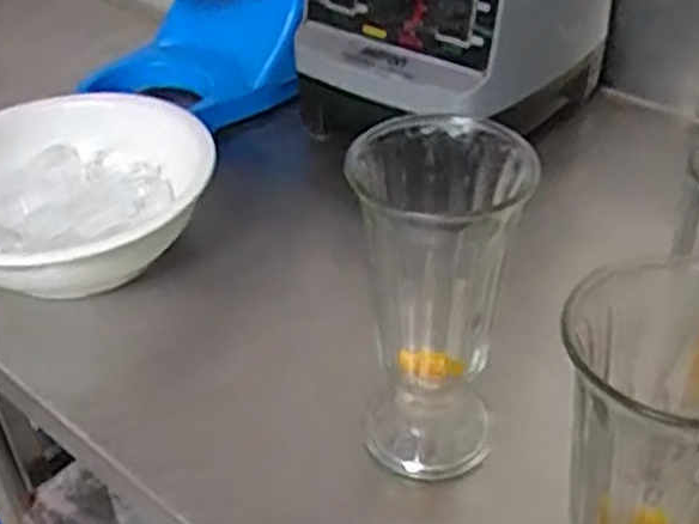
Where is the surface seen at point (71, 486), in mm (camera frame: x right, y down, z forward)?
(-304, 245, 1011)

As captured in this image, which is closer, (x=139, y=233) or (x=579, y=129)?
(x=139, y=233)

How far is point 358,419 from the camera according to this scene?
0.531 metres

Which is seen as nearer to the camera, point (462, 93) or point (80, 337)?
point (80, 337)

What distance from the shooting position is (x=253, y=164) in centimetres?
79.4

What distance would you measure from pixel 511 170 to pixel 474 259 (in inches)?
1.79

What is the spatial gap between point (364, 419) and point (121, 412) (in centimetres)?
16.0

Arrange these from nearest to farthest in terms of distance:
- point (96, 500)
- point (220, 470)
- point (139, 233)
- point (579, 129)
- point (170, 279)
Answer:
point (220, 470) → point (139, 233) → point (170, 279) → point (579, 129) → point (96, 500)

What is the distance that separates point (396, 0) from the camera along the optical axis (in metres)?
0.731

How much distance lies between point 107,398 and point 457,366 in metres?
0.241

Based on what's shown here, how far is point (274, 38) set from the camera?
2.780ft

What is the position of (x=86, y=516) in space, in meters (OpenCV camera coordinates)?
(-0.286, 0.276, 1.007)

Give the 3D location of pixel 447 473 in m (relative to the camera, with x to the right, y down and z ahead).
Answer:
(0.054, 0.118, 0.520)

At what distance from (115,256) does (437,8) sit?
1.004 ft

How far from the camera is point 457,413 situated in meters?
0.521

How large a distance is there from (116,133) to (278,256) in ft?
0.547

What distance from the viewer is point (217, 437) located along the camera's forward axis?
0.546m

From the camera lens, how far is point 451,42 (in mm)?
709

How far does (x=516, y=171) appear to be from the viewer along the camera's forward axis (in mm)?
434

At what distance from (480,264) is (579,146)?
424 mm

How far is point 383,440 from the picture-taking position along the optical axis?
53.4cm

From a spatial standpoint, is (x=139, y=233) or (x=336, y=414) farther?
(x=139, y=233)

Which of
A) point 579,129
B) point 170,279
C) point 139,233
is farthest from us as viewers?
point 579,129
